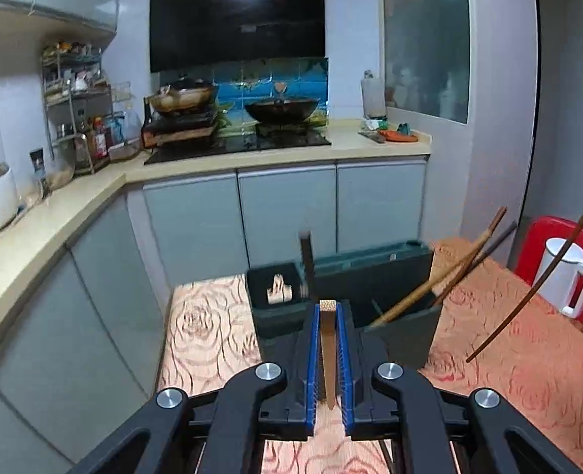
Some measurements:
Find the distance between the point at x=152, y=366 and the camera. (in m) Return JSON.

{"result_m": 1.09}

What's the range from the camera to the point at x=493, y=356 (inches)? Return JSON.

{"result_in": 14}

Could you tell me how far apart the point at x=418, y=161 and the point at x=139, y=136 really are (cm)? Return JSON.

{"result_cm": 131}

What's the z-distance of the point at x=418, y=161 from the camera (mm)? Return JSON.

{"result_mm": 1148}

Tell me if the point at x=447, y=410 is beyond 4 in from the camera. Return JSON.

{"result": false}

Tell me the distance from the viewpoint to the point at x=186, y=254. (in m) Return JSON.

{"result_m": 1.21}

